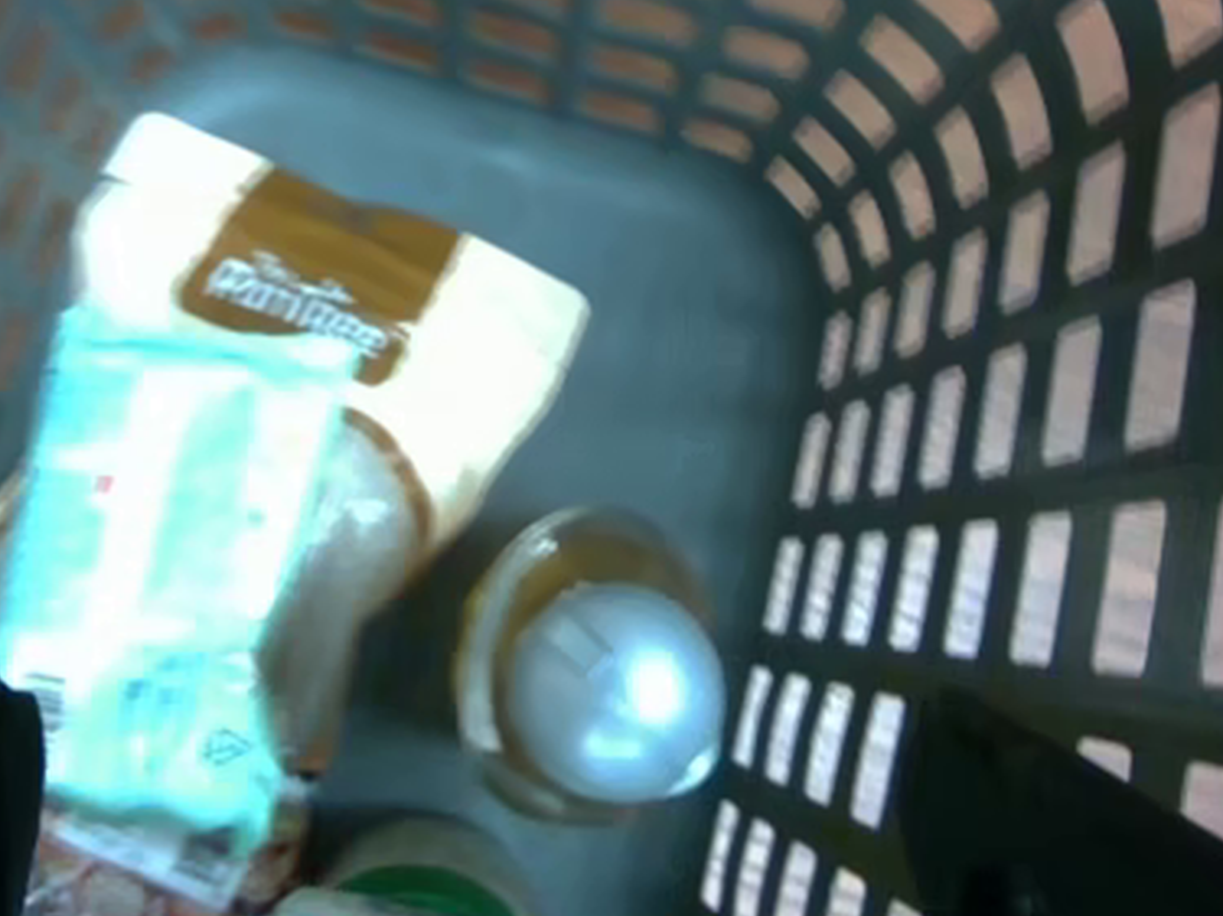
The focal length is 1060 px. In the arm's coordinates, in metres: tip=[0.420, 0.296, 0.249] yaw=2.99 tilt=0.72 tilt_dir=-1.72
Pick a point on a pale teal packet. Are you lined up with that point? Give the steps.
Pale teal packet: pixel (181, 578)
Where the gripper would land, going straight down: (452, 666)
Error right in the image: about -0.067 m
Error up in the image: about 0.021 m
Image right, in the arm's axes = (cos(yaw), sin(yaw)) = (cos(2.99), sin(2.99)) = (-0.989, 0.151)
Image up, in the arm's axes = (-sin(yaw), cos(yaw)) = (-0.151, -0.989)
Move = error right * image right + error up * image up = -0.067 * (-0.989, 0.151) + 0.021 * (-0.151, -0.989) = (0.063, -0.031) m
New position = tip + move = (0.420, 0.296) + (0.063, -0.031) = (0.483, 0.265) m
Distance to move = sqrt(0.063^2 + (-0.031)^2) = 0.070 m
Lined up (within 0.02 m)? 0.070 >= 0.02, so no
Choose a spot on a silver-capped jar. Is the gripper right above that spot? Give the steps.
Silver-capped jar: pixel (604, 679)
Where the gripper would land, going straight down: (452, 666)
Error right in the image: about 0.022 m
Error up in the image: about 0.002 m
Image right, in the arm's axes = (cos(yaw), sin(yaw)) = (cos(2.99), sin(2.99)) = (-0.989, 0.151)
Image up, in the arm's axes = (-sin(yaw), cos(yaw)) = (-0.151, -0.989)
Move = error right * image right + error up * image up = 0.022 * (-0.989, 0.151) + 0.002 * (-0.151, -0.989) = (-0.022, 0.001) m
New position = tip + move = (0.420, 0.296) + (-0.022, 0.001) = (0.398, 0.297) m
Distance to move = sqrt((-0.022)^2 + 0.001^2) = 0.022 m
Lined up (within 0.02 m)? 0.022 >= 0.02, so no
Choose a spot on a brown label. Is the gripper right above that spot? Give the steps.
Brown label: pixel (344, 301)
Where the gripper would land, going straight down: (452, 666)
Error right in the image: about -0.033 m
Error up in the image: about 0.101 m
Image right, in the arm's axes = (cos(yaw), sin(yaw)) = (cos(2.99), sin(2.99)) = (-0.989, 0.151)
Image up, in the arm's axes = (-sin(yaw), cos(yaw)) = (-0.151, -0.989)
Move = error right * image right + error up * image up = -0.033 * (-0.989, 0.151) + 0.101 * (-0.151, -0.989) = (0.017, -0.105) m
New position = tip + move = (0.420, 0.296) + (0.017, -0.105) = (0.437, 0.191) m
Distance to move = sqrt(0.017^2 + (-0.105)^2) = 0.106 m
Lined up (within 0.02 m)? 0.106 >= 0.02, so no
